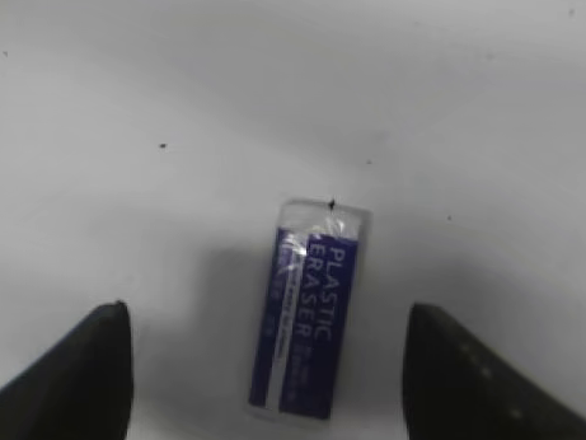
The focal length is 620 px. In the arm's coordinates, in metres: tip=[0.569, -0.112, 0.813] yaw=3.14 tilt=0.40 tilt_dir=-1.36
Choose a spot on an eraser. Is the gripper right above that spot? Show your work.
Eraser: at (318, 233)
Spot straight below the gripper: (275, 331)
Error right in the picture ≈ 0.010 m
Error up in the picture ≈ 0.024 m
Picture right, in the arm's axes = (cos(yaw), sin(yaw)) = (cos(3.14), sin(3.14)) = (-1.000, 0.002)
Picture up, in the arm's axes = (-sin(yaw), cos(yaw)) = (-0.002, -1.000)
Move = error right × picture right + error up × picture up = 0.010 × (-1.000, 0.002) + 0.024 × (-0.002, -1.000) = (-0.010, -0.024) m
New position = tip + move = (0.569, -0.112) + (-0.010, -0.024) = (0.559, -0.136) m
Length of the move = √((-0.010)² + (-0.024)²) = 0.026 m
Lined up (within 0.02 m)? 0.026 ≥ 0.02, so no
